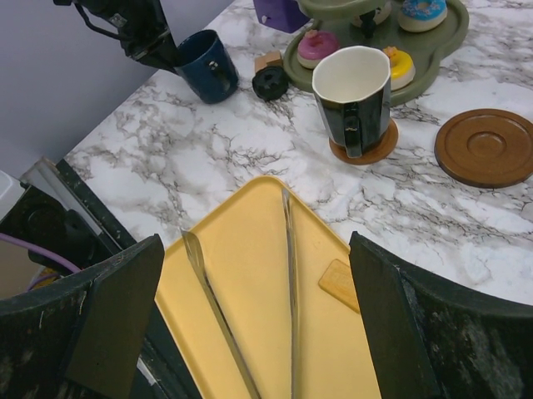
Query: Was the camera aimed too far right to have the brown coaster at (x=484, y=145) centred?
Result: no
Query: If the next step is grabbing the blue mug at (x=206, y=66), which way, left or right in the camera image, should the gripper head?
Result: left
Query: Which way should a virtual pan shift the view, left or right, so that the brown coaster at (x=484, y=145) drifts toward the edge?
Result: left
